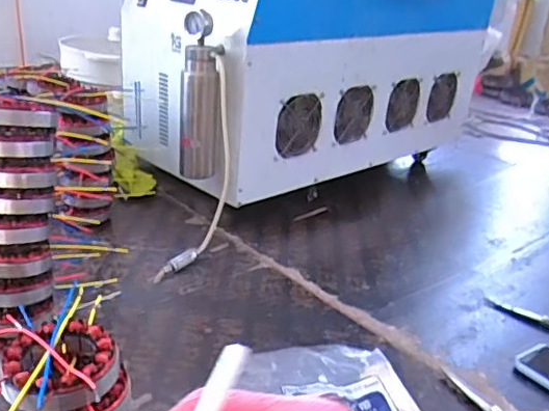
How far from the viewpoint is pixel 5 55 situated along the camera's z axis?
1.469 meters

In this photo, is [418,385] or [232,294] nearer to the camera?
[418,385]

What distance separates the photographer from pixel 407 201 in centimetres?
125.1

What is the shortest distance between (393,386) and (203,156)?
0.490m

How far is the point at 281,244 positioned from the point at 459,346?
1.083 feet

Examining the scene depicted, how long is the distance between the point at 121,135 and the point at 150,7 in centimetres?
26.0

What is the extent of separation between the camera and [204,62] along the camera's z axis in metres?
0.910

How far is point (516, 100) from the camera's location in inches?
85.03

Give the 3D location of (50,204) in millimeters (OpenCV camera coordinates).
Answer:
(-255, -1, 651)

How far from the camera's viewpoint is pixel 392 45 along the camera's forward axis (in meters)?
1.158

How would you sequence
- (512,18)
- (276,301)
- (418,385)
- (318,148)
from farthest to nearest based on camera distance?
(512,18), (318,148), (276,301), (418,385)

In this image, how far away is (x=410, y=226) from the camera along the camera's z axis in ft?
3.726

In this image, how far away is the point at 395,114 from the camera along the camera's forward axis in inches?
49.28

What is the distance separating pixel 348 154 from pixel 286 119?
0.678 ft

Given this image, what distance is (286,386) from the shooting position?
64.0 cm

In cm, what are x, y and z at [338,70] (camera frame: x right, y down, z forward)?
(11.5, -24.5, 107.0)

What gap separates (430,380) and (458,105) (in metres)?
0.907

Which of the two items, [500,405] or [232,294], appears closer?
[500,405]

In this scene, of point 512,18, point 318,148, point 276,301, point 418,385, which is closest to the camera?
point 418,385

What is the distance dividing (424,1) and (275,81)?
0.374 meters

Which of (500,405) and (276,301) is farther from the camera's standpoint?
(276,301)

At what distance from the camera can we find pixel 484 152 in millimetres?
1651

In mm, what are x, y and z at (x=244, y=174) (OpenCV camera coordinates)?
(-51, -52, 990)
